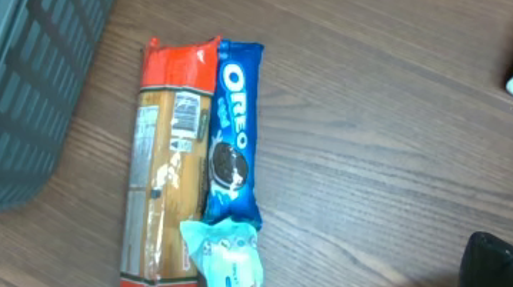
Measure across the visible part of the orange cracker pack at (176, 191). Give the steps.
Actual size ≈ 7.2 cm
Edges: (129, 189), (203, 193)
Size in pixels = sqrt((203 - 129)^2 + (193 - 189)^2) = 74 px
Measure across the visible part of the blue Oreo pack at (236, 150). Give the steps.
Actual size ≈ 17.8 cm
Edges: (232, 217), (245, 43)
Size in pixels = sqrt((245 - 232)^2 + (217 - 43)^2) = 174 px
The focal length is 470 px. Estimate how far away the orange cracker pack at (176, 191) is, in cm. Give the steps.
Distance from the camera = focal length * actual size / size in pixels = 470 * 7.2 / 74 = 45.7 cm
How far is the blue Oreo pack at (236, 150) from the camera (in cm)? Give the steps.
Distance from the camera = focal length * actual size / size in pixels = 470 * 17.8 / 174 = 48.1 cm
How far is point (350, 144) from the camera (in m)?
0.49
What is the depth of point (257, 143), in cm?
49.5
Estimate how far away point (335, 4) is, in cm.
53.6
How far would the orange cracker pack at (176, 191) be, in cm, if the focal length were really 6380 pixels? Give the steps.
Distance from the camera = focal length * actual size / size in pixels = 6380 * 7.2 / 74 = 620.8 cm
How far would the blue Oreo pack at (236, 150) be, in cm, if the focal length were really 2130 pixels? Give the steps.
Distance from the camera = focal length * actual size / size in pixels = 2130 * 17.8 / 174 = 217.9 cm
